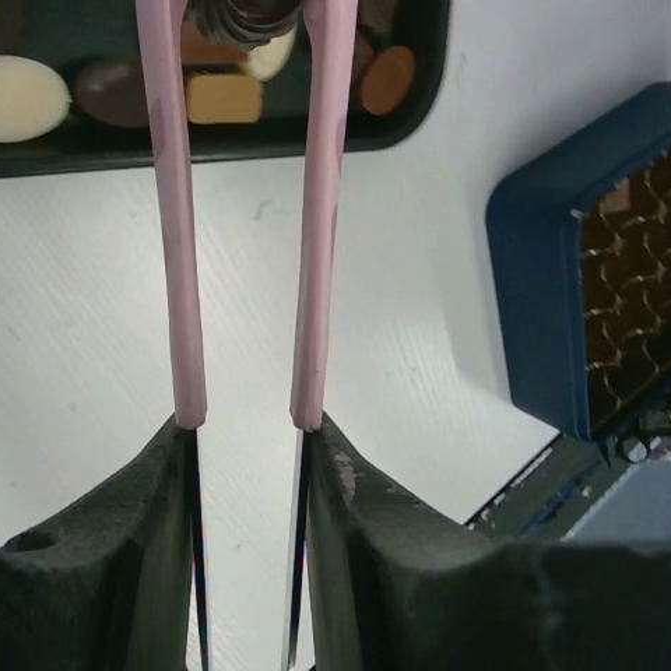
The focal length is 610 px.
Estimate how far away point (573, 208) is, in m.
0.31
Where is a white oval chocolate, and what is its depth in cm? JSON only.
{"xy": [7, 98], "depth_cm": 20.2}
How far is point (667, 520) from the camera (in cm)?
65.4
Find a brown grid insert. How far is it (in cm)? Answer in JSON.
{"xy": [661, 227], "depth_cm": 38.7}
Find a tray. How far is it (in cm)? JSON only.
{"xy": [621, 220], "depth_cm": 36.6}
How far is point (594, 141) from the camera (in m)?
0.35
